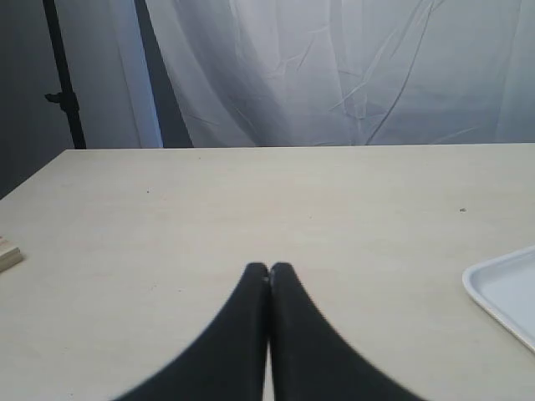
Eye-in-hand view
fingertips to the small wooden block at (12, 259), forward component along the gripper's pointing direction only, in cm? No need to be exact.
28 cm in the pointing direction.

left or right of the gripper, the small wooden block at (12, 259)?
left

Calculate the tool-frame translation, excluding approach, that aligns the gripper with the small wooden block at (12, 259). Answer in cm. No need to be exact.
The gripper should go 27 cm left and 16 cm down.

